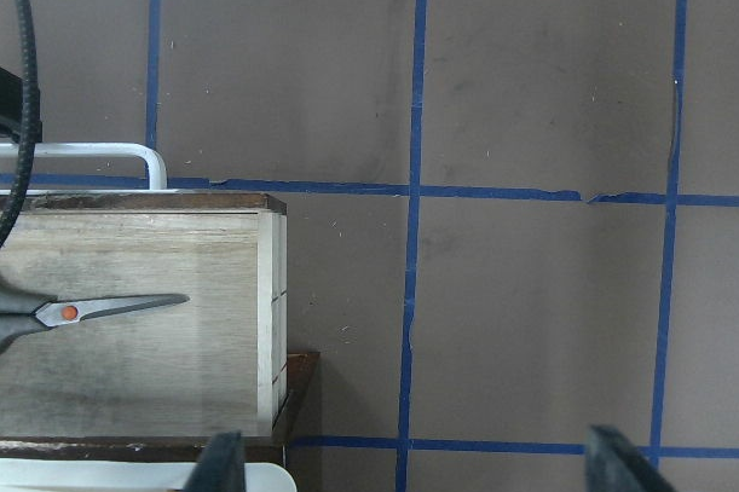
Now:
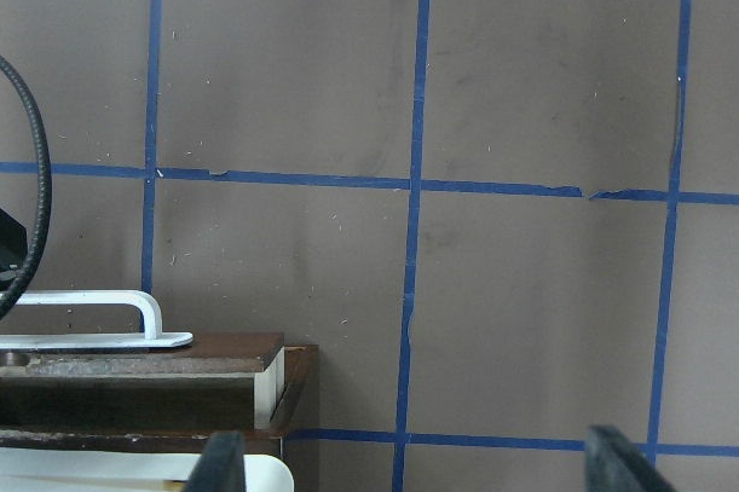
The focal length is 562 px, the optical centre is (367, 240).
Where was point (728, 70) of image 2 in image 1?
[725, 73]
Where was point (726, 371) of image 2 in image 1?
[728, 373]
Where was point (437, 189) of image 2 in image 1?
[436, 194]
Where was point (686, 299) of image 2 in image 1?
[686, 301]
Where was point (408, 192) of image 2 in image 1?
[407, 198]
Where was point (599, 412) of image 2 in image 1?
[601, 416]
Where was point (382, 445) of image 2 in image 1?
[385, 451]
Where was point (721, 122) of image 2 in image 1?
[718, 125]
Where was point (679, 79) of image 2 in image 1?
[675, 82]
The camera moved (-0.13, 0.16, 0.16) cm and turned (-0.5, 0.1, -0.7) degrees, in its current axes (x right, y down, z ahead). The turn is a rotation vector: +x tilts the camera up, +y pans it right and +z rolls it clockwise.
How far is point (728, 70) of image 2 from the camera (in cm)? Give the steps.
In image 1: (725, 73)
Lens distortion: small
Corrected for the turn = (725, 73) rotated by (0.5, -0.1, 0.7) degrees = (727, 72)
Parallax in y = 72 − 70 = 2 px, too small to triangulate
Depth by eye ≈ 51.1 cm
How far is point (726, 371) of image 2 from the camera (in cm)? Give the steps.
In image 1: (728, 373)
Lens distortion: small
Corrected for the turn = (728, 373) rotated by (0.5, -0.1, 0.7) degrees = (724, 372)
Parallax in x = 724 − 726 = -2 px, too small to triangulate
Depth by eye ≈ 52.7 cm
